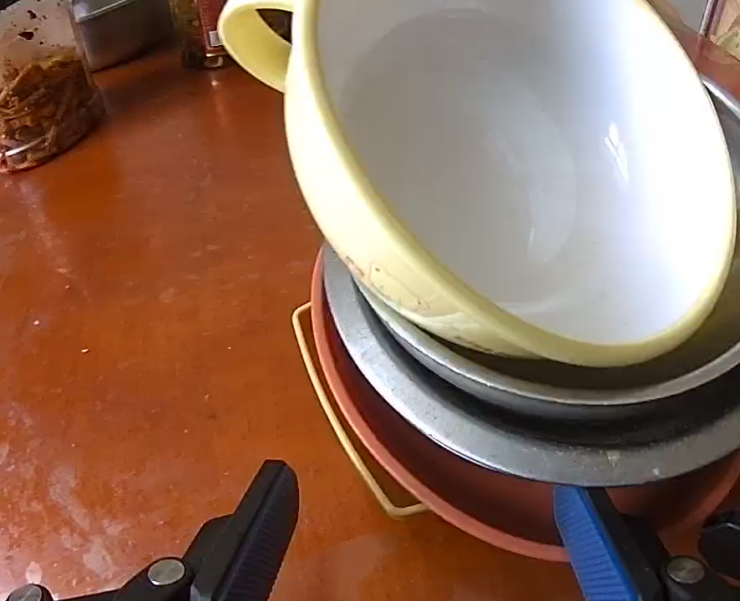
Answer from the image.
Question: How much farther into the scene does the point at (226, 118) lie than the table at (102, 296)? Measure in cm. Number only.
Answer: 9.5

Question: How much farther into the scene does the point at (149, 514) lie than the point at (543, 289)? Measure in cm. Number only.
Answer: 3.6

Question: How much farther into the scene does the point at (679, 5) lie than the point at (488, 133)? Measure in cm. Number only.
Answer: 107.9

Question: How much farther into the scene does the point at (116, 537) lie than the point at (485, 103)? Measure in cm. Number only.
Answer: 2.5

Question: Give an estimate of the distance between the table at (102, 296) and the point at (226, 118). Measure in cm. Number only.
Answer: 15.1

